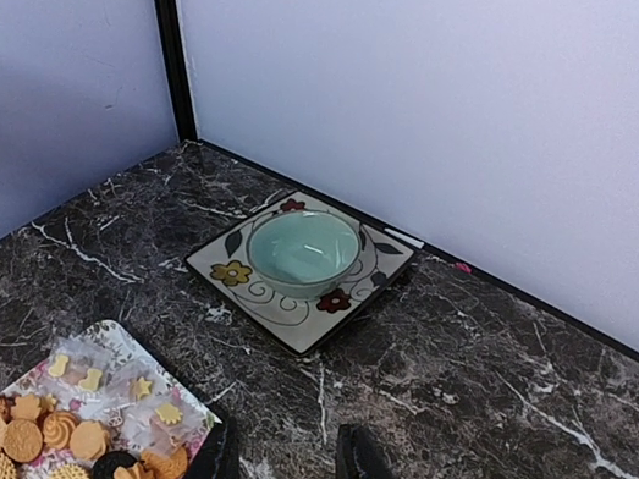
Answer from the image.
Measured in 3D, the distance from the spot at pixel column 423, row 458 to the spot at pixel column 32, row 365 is 42.0 cm.
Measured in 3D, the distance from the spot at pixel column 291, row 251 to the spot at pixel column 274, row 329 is 9.3 cm.
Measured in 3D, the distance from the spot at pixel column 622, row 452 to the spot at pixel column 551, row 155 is 31.3 cm.
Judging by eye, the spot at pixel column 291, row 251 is 46.7 cm from the camera.
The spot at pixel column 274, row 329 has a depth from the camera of 41.9 cm.
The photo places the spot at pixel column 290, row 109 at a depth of 61.5 cm.
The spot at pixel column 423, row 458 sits 32.5 cm from the camera.
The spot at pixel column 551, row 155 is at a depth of 39.3 cm.
